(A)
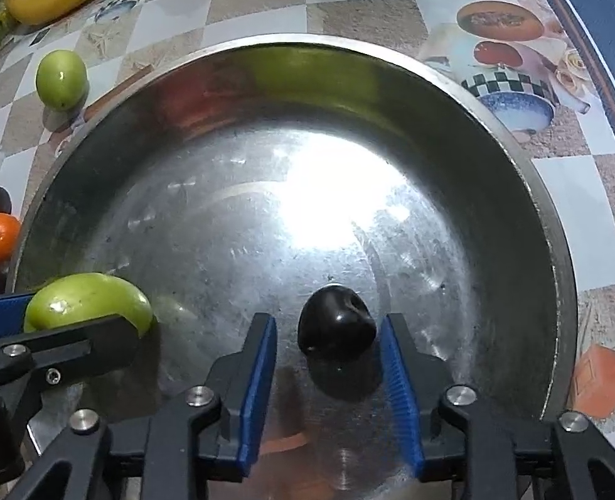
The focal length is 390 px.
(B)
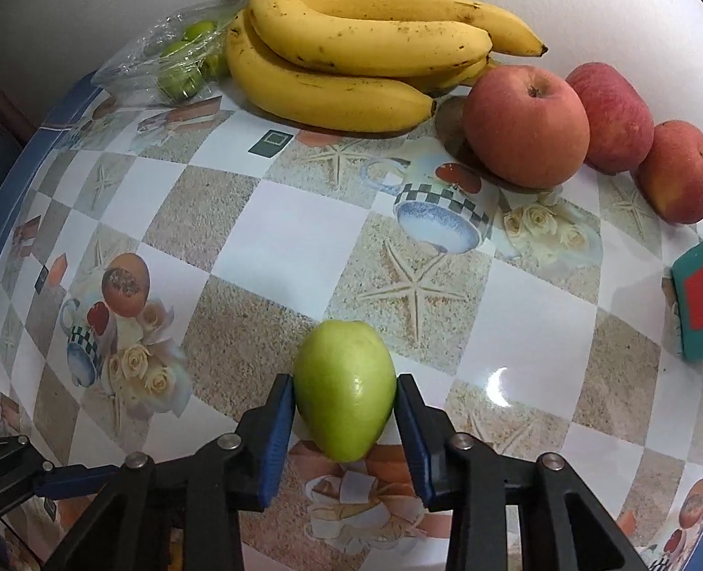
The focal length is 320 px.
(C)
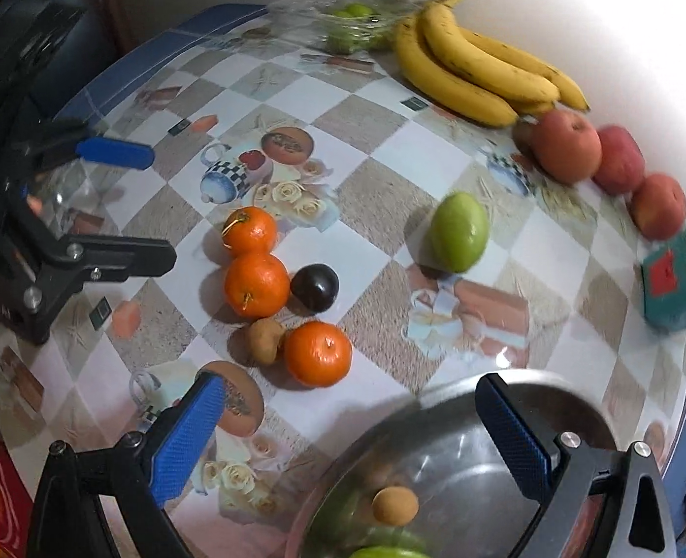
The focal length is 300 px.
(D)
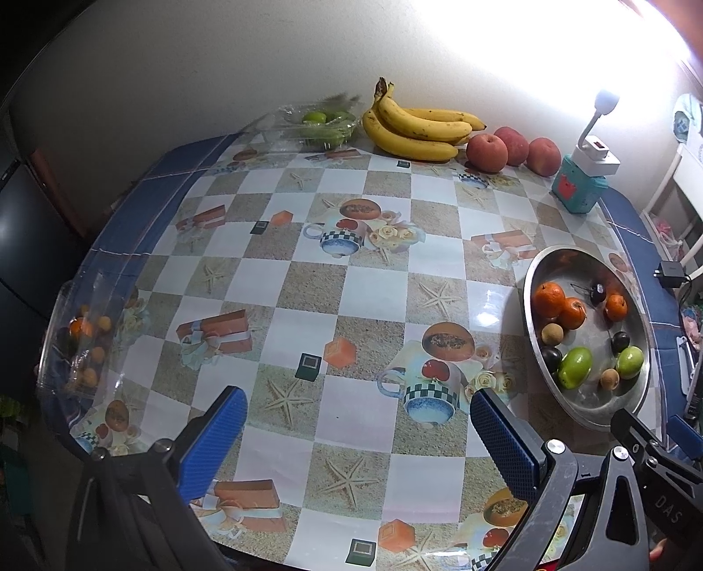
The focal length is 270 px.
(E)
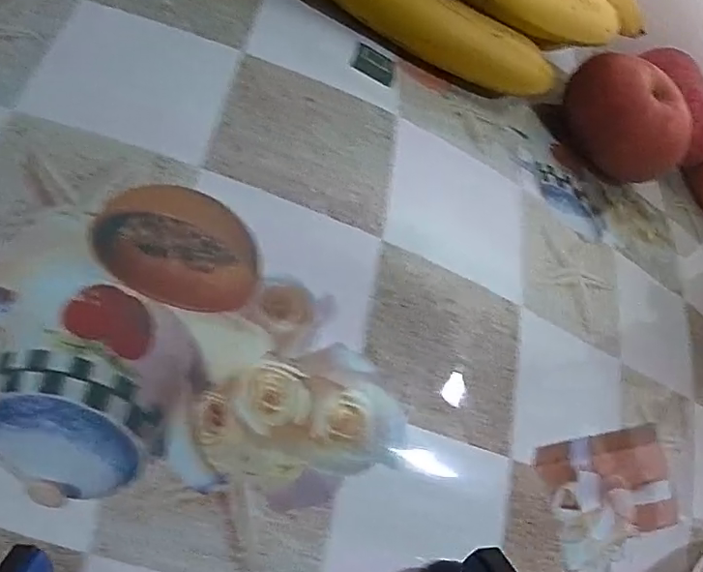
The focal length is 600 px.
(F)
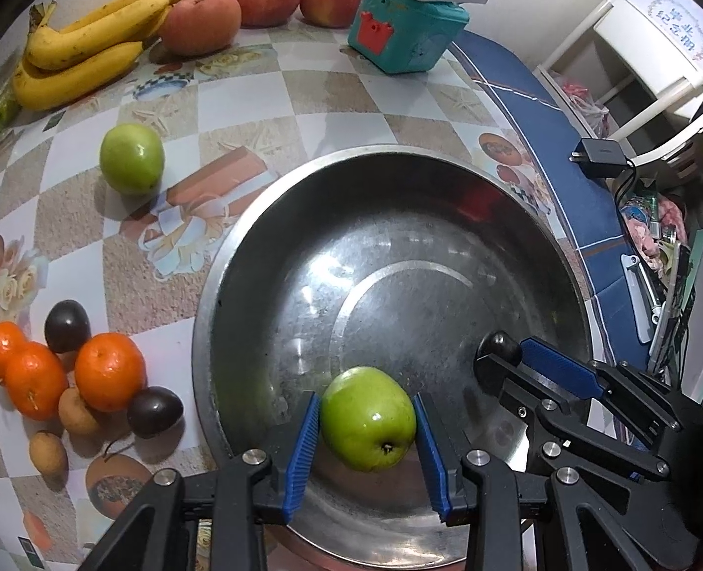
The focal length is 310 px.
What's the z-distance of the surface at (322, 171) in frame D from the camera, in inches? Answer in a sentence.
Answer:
The depth is 15.1 in.
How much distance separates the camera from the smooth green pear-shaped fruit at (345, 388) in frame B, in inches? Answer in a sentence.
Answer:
The smooth green pear-shaped fruit at (345, 388) in frame B sits about 3.9 in away.
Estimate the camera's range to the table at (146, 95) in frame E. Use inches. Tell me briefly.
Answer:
Depth: 7.6 in.
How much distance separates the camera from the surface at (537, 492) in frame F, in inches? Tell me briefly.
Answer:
About 2.1 in.
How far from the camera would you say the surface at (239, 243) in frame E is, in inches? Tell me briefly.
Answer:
Estimated at 7.3 in.
